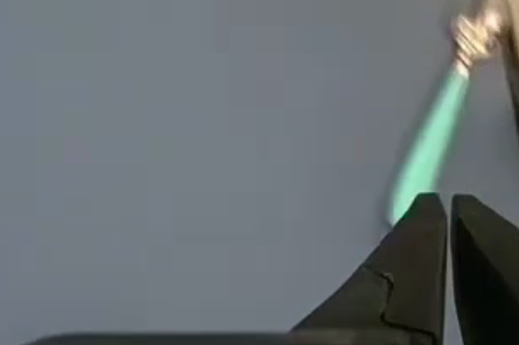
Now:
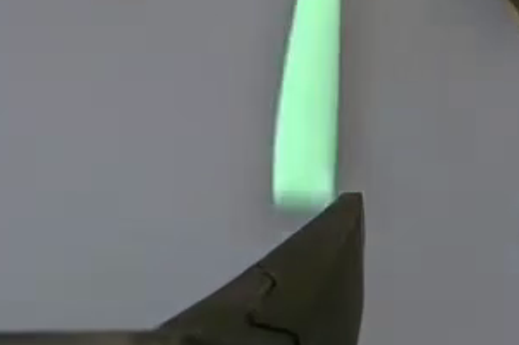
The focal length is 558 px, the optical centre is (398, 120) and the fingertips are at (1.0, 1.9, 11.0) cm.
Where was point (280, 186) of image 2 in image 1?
[393, 217]
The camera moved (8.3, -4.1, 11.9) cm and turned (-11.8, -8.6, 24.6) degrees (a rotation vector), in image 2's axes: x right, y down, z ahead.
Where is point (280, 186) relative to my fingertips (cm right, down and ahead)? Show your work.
In image 1: (393, 217)
Lens distortion: small
With the camera's turn undone = (393, 217) rotated by (11.8, 8.6, -24.6) degrees = (491, 80)
Disparity in x = 491 - 280 = 211 px
Pixels from centre = 491 - 398 = 93 px
Depth = (focal length * move right - pixels from centre * move ahead) / disparity = (558 * 8.3 - 93 * 11.9) / 211 = (4631.4 - 1106.7) / 211 = 3524.7 / 211 = 16.7 cm
Right of the camera = (x - centre x) * depth / focal length = (280 - 398) * 16.7 / 558 = -3.5 cm
Down from the camera = (y - centre y) * depth / focal length = (186 - 120) * 16.7 / 558 = 2.0 cm
Offset = (right, down, depth) - fingertips = (-3.5, 2.0, 16.7) - (1.0, 1.9, 11.0) = (-4.5, 0.1, 5.7) cm
Would the fingertips close on that exact spot? no
